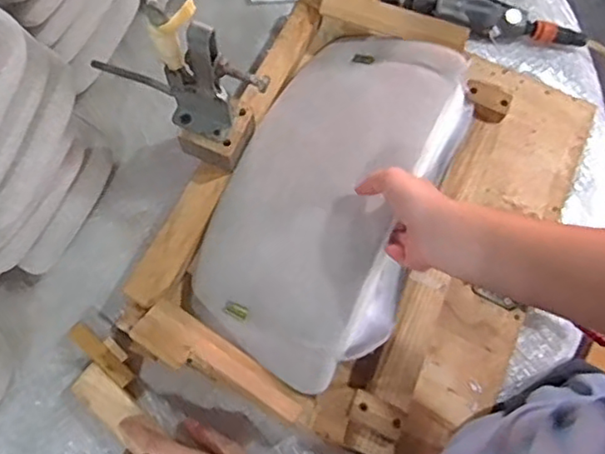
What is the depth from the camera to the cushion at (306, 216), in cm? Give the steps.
Edges: (414, 40), (286, 385)
Real size across the view ≈ 43.3 cm
Size in the image = √((414 - 286)² + (385 - 40)²) = 368 px
Focal length ≈ 620 px
Depth = focal length × real size / size in the image = 620 × 43.3 / 368 = 73.0 cm
